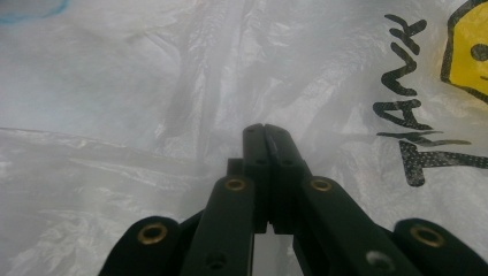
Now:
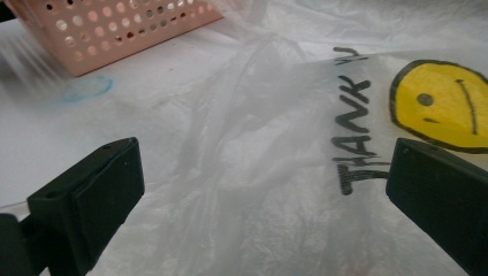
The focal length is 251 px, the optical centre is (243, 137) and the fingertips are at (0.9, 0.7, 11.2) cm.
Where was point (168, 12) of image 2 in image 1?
out of view
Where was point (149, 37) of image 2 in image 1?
out of view
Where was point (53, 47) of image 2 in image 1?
out of view
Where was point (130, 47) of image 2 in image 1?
out of view
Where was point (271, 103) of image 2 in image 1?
[295, 57]
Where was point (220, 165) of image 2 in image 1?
[231, 134]
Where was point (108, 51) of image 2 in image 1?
out of view
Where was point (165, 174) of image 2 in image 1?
[150, 136]
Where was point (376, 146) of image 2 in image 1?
[429, 115]
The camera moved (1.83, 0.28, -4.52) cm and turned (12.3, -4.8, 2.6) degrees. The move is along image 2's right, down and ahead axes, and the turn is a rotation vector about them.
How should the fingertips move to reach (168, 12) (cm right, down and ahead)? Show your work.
Same point in image 1: out of view, so can't triangulate
Estimated depth ≈ 30.1 cm
Right of the camera ≈ -9.1 cm
Down from the camera ≈ -15.2 cm
Offset = (right, down, depth) - fingertips = (-9.1, -15.2, 30.1) - (0.9, 0.7, 11.2) = (-10.0, -15.9, 18.9) cm
Between the fingers? no
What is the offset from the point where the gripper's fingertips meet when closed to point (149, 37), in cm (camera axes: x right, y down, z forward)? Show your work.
Same point in image 1: out of view, so can't triangulate
Estimated depth ≈ 30.0 cm
Right of the camera ≈ -11.4 cm
Down from the camera ≈ -12.1 cm
Offset = (right, down, depth) - fingertips = (-11.4, -12.1, 30.0) - (0.9, 0.7, 11.2) = (-12.3, -12.8, 18.8) cm
Between the fingers? no
